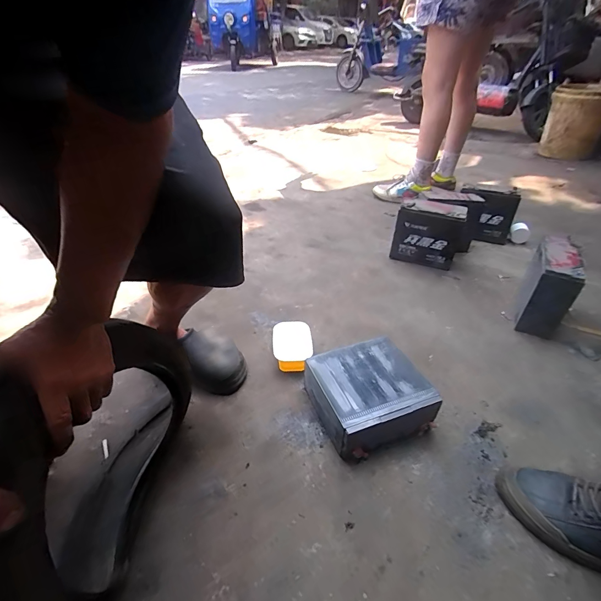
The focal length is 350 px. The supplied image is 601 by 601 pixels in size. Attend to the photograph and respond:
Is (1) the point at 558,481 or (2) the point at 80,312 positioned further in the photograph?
(1) the point at 558,481

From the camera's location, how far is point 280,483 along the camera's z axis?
0.550m

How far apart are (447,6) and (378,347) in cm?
112.0

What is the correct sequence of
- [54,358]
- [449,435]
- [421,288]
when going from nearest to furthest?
[54,358]
[449,435]
[421,288]

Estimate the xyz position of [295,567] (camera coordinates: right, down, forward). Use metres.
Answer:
(-0.007, 0.351, 0.461)

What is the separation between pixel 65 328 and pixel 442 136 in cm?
145.3

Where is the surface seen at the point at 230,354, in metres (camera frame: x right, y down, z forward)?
(-0.144, 0.111, 0.721)

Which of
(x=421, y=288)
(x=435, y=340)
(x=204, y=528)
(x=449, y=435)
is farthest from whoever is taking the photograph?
(x=421, y=288)

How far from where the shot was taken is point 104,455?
0.590 meters

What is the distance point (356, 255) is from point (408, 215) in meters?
0.204

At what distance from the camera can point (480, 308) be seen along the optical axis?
937 mm

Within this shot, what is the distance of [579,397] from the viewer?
70.0cm

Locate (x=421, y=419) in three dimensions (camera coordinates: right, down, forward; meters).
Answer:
(0.210, 0.206, 0.607)

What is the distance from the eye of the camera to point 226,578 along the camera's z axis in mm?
454

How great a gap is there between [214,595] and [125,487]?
199 millimetres

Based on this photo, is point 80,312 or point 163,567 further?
point 163,567

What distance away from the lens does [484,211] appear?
3.862 feet

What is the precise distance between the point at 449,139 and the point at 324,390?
134.3 cm

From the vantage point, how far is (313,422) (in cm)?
64.0

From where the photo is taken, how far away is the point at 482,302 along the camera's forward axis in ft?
3.125

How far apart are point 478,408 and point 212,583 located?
0.527 m

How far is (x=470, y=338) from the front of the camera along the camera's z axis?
2.741 feet

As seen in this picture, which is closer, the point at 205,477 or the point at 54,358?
the point at 54,358
